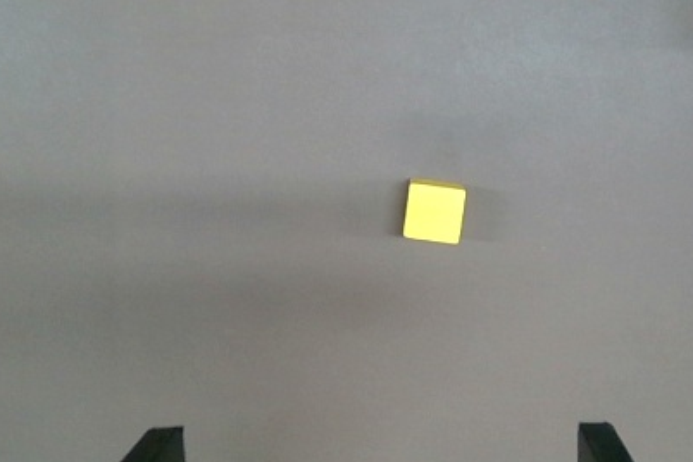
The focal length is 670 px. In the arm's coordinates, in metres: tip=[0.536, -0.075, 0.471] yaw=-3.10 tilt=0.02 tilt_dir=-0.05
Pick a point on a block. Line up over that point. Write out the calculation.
Block: pixel (435, 214)
Spot straight below the gripper: (420, 206)
Error right in the image ≈ 0.013 m
Error up in the image ≈ -0.008 m
Image right, in the arm's axes = (cos(yaw), sin(yaw)) = (cos(-3.10), sin(-3.10)) = (-0.999, -0.042)
Image up, in the arm's axes = (-sin(yaw), cos(yaw)) = (0.042, -0.999)
Move = error right × image right + error up × image up = 0.013 × (-0.999, -0.042) + (-0.008) × (0.042, -0.999) = (-0.013, 0.007) m
Target = tip + move = (0.536, -0.075) + (-0.013, 0.007) = (0.523, -0.068) m
Length of the move = √((-0.013)² + 0.007²) = 0.015 m
Lined up before the move (within 0.02 m)? 0.015 < 0.02, so yes
